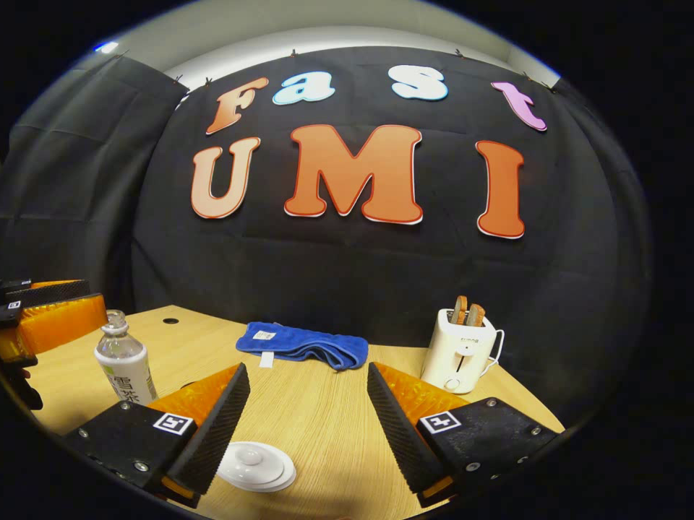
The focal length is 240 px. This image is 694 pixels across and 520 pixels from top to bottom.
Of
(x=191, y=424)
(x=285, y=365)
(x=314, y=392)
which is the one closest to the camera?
(x=191, y=424)

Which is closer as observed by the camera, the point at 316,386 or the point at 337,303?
the point at 316,386

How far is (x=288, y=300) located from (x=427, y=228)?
1.360ft

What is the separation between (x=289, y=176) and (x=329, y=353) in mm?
512

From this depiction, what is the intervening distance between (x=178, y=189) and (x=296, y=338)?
713 mm

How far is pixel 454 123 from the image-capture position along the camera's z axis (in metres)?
0.48

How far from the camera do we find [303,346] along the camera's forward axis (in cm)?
49.3

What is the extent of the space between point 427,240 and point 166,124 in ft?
4.33

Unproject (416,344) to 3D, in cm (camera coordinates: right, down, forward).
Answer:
(19.8, 25.4, 57.4)

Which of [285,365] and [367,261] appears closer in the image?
[285,365]

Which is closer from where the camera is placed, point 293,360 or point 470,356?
point 470,356

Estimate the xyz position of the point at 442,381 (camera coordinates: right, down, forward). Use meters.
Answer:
(0.187, 0.248, 0.347)

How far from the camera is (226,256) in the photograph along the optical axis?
2.007 ft

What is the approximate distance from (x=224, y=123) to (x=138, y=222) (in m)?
0.61

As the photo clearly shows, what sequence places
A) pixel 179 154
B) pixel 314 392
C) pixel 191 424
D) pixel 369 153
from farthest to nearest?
pixel 179 154
pixel 369 153
pixel 314 392
pixel 191 424

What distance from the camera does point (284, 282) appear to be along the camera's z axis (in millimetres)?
595

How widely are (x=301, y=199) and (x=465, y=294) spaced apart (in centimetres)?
49.2

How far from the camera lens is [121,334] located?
0.407ft

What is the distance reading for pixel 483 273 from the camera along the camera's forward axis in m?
0.50

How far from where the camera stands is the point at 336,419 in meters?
0.29

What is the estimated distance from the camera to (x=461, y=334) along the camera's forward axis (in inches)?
13.57

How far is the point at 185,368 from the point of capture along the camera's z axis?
34.1 centimetres

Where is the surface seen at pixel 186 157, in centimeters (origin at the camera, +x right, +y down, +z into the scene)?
(-59.4, -46.6, 64.7)
